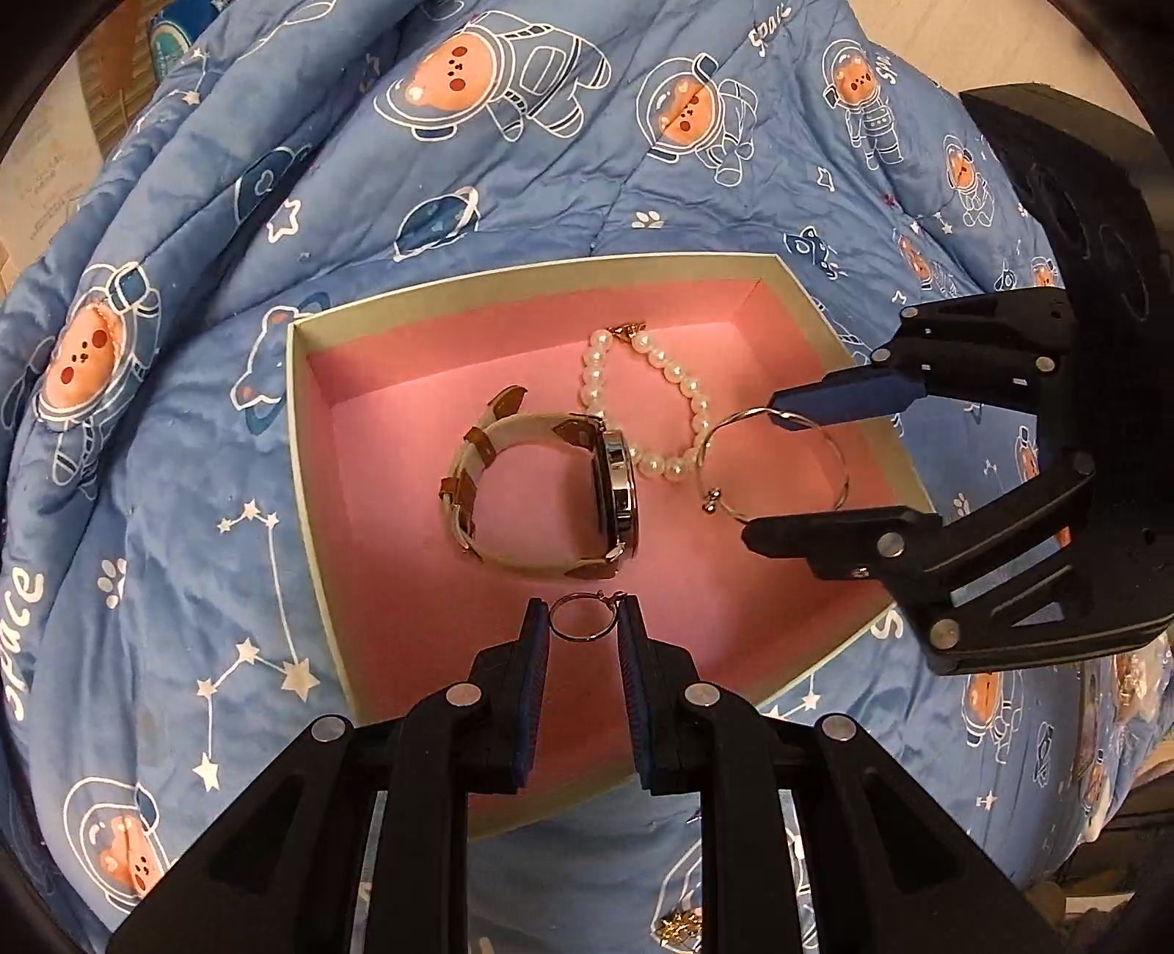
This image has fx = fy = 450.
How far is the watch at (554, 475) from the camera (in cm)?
14.7
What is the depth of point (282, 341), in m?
0.15
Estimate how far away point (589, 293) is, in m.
0.16
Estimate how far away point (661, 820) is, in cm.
12.4
